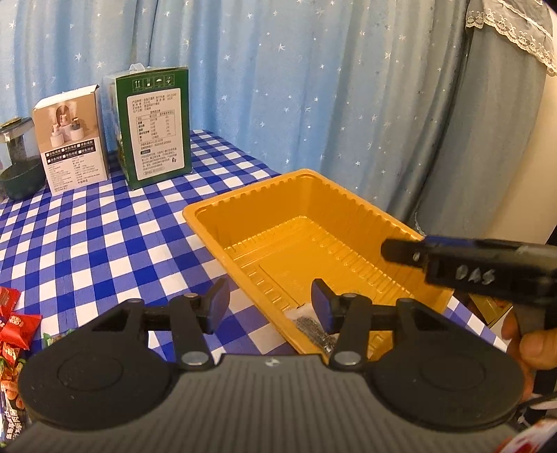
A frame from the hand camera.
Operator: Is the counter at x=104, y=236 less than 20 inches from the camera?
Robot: Yes.
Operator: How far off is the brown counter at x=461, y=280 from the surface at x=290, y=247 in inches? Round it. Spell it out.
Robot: Not visible.
